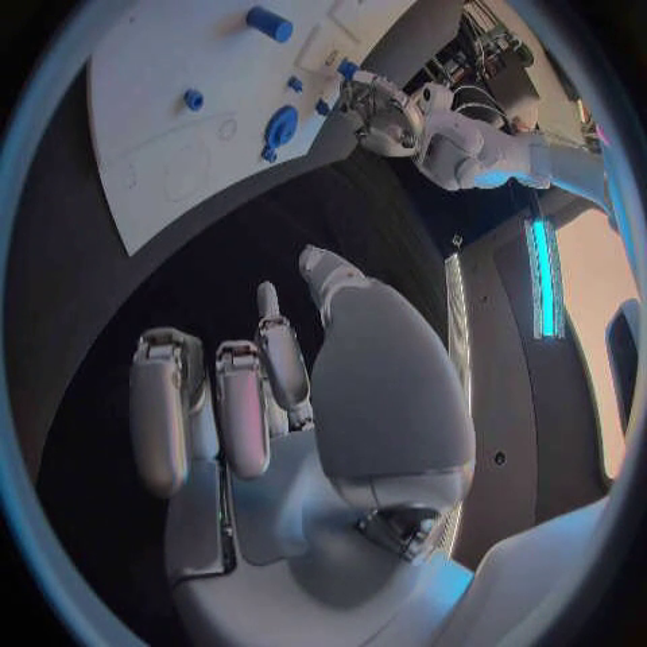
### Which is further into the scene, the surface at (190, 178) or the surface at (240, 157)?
the surface at (240, 157)

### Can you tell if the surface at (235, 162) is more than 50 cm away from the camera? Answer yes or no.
no

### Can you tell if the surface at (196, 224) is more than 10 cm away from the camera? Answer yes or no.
yes

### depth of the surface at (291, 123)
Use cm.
roughly 21.0 cm

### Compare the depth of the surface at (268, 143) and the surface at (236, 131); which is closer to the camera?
the surface at (236, 131)

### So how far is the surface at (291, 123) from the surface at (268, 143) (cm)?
roughly 4.3 cm

